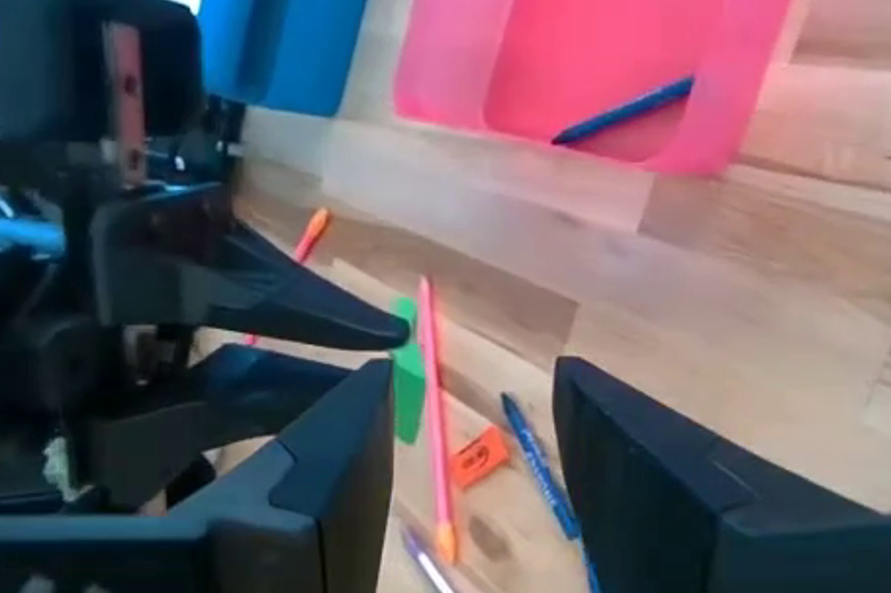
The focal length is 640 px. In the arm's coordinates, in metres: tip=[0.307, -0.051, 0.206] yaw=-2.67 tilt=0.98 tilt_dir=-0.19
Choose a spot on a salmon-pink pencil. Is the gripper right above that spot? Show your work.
Salmon-pink pencil: at (429, 335)
Spot straight below the gripper: (873, 386)
Error right in the picture: about -0.253 m
Error up in the picture: about 0.035 m
Picture right, in the arm's axes = (cos(yaw), sin(yaw)) = (cos(-2.67), sin(-2.67)) = (-0.891, -0.454)
Picture up, in the arm's axes = (-sin(yaw), cos(yaw)) = (0.454, -0.891)
Move = error right * picture right + error up * picture up = -0.253 * (-0.891, -0.454) + 0.035 * (0.454, -0.891) = (0.241, 0.084) m
Target = tip + move = (0.307, -0.051) + (0.241, 0.084) = (0.548, 0.033) m
Distance to move = sqrt(0.241^2 + 0.084^2) = 0.255 m
Lined up (within 0.02 m)? 0.255 >= 0.02, so no
